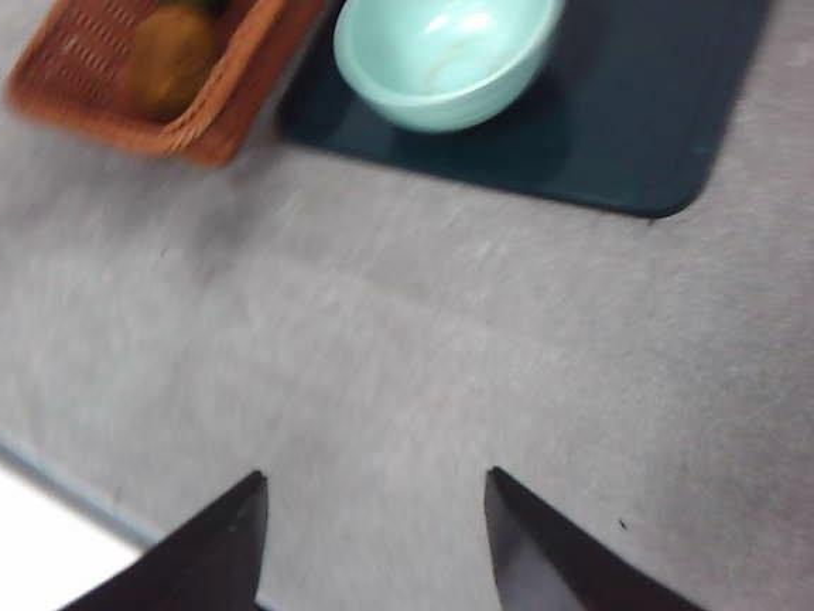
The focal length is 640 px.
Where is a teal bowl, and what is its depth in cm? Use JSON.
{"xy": [435, 64], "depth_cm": 40.1}
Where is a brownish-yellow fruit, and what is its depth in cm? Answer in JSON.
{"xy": [178, 45], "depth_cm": 44.3}
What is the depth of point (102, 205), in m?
0.467
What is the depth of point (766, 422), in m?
0.275
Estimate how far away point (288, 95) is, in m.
0.439
